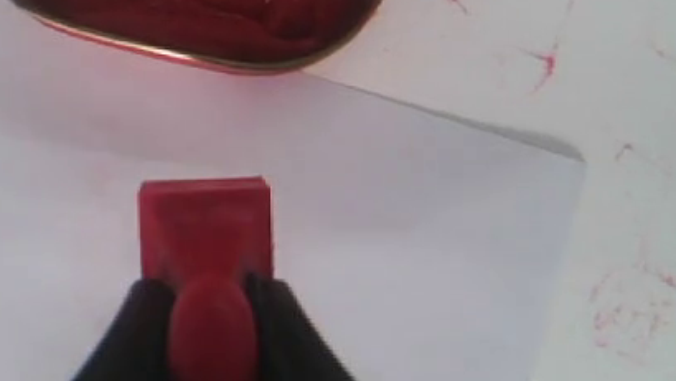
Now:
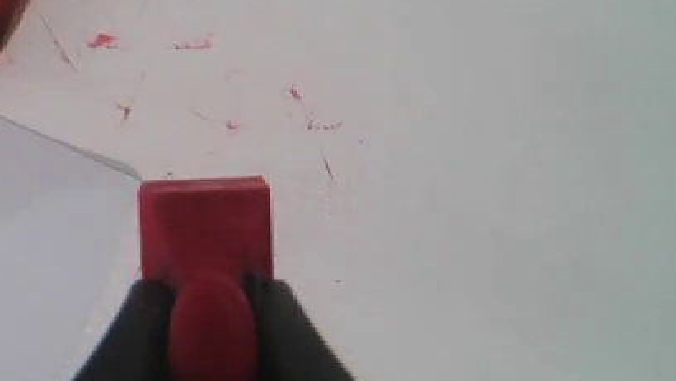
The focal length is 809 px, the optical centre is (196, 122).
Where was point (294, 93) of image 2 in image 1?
out of view
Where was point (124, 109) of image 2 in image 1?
[545, 60]
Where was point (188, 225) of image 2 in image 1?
moved
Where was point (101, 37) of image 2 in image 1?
out of view
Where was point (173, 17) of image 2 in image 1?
out of view
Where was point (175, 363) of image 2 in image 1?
on the gripper
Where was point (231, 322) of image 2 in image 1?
on the gripper
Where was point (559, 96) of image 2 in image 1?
out of view
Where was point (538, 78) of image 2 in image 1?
out of view
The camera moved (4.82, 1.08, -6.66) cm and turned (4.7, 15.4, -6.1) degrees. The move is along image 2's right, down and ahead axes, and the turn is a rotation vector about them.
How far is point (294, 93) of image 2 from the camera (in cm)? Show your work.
In image 1: out of view, so can't triangulate
Estimated depth ≈ 26.9 cm
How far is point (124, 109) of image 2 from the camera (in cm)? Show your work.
In image 1: (545, 60)
Lens distortion: small
Corrected for the turn = (545, 60) rotated by (-4.7, -15.4, 6.1) degrees = (310, 152)
Shift in x = 310 − 124 = 186 px
Pixels from centre = 310 − 196 = 114 px
Depth = (focal length × move right − pixels from centre × move ahead) ÷ shift = (809 × 4.82 − 114 × (-6.66)) ÷ 186 = (3899.38 − (-759.24)) ÷ 186 = 4658.62 ÷ 186 = 25.0 cm
